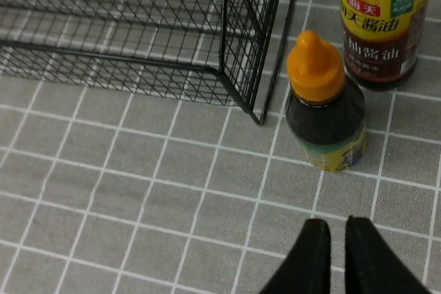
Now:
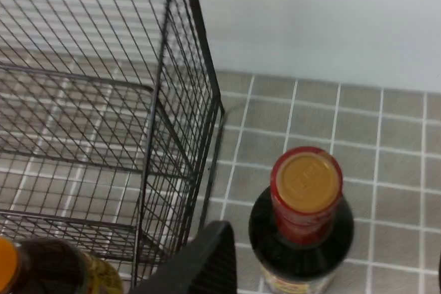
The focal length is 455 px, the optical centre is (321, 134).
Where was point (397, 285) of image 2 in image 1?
out of view
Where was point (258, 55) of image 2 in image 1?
out of view
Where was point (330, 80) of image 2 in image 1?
out of view
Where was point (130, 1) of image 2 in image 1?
out of view
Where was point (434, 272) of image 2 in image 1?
out of view
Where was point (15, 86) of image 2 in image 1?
out of view
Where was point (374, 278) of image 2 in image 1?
out of view
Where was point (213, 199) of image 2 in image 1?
[298, 3]
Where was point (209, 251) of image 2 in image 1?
on the gripper
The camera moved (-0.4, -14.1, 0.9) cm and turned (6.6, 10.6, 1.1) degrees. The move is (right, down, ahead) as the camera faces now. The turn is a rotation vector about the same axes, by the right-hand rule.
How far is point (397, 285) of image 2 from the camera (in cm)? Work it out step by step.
In image 1: out of view, so can't triangulate
Depth by eye ≈ 42.4 cm
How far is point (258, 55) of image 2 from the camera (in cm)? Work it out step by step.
In image 1: out of view, so can't triangulate
Depth by eye ≈ 48.5 cm
